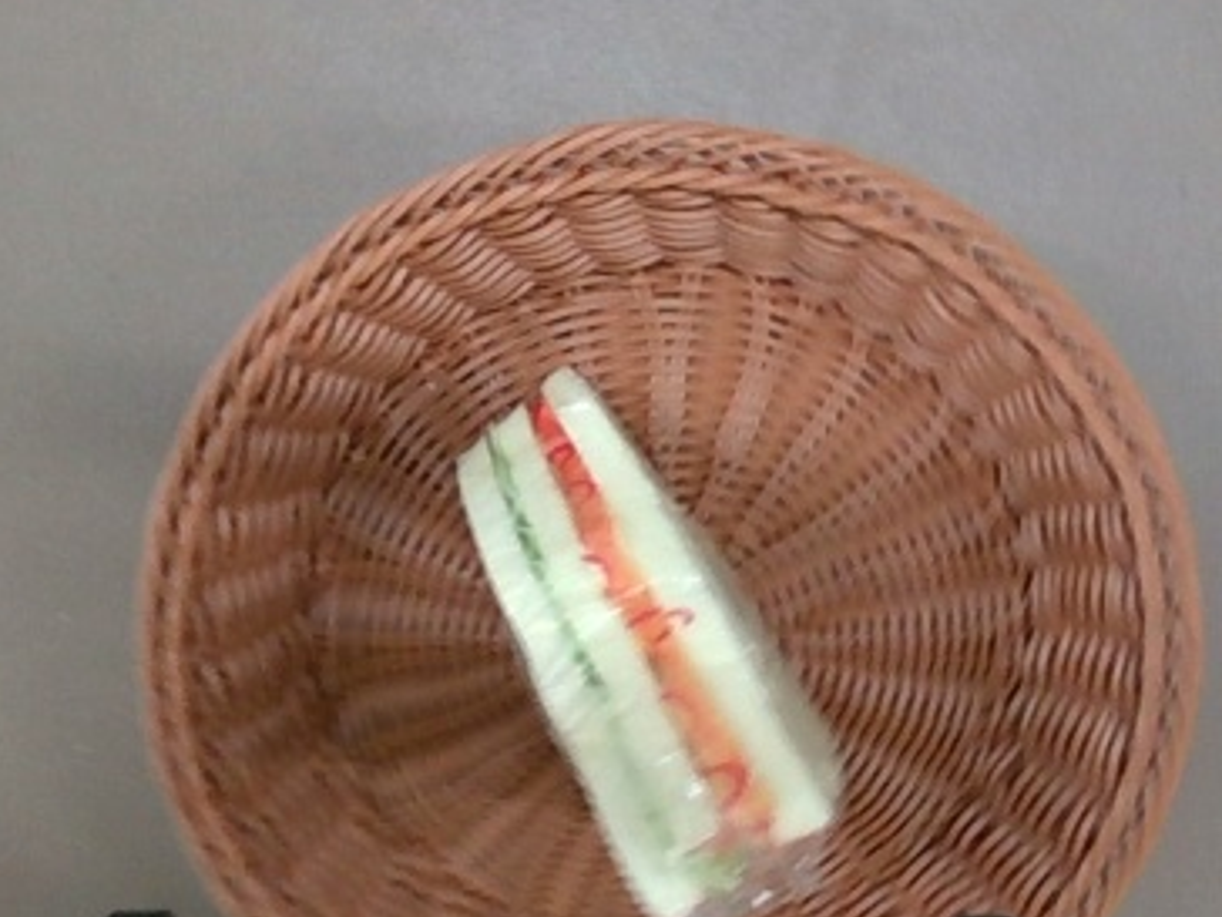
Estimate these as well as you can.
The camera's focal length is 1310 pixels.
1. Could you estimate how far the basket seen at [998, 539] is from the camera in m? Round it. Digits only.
0.39
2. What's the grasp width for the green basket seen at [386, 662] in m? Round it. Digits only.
green basket not visible
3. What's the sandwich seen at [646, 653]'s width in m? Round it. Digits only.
0.06
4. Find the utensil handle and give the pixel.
not in the image
